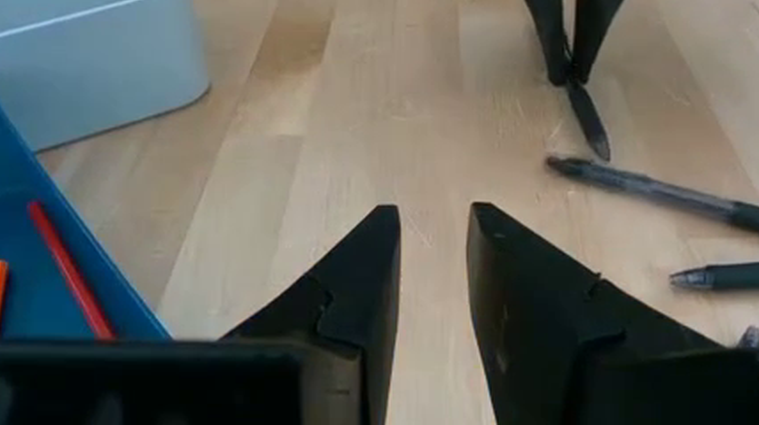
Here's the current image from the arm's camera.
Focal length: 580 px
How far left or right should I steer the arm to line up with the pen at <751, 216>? 15.9 cm to the right.
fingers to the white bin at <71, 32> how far 26.4 cm.
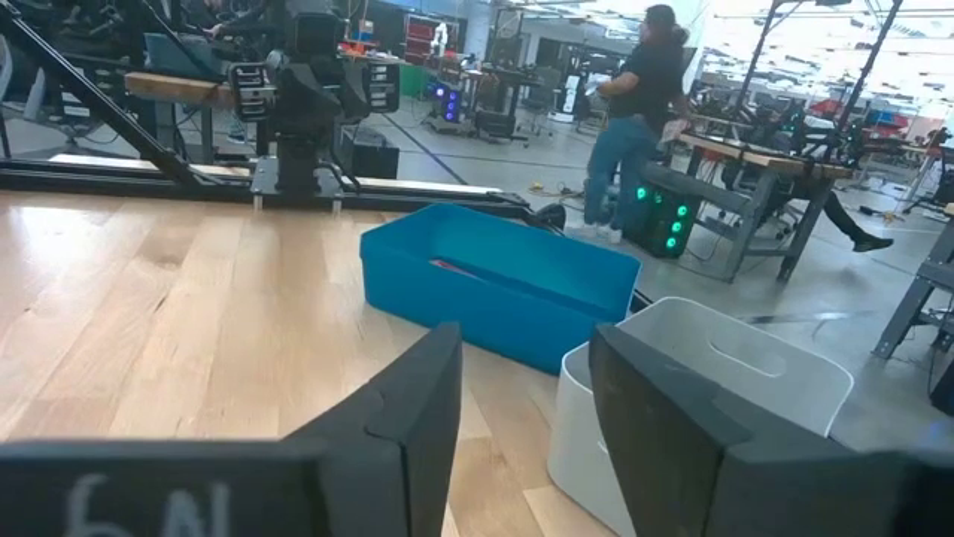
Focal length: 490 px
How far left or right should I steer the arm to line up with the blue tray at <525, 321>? 3.1 cm to the right.
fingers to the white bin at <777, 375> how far 35.8 cm.
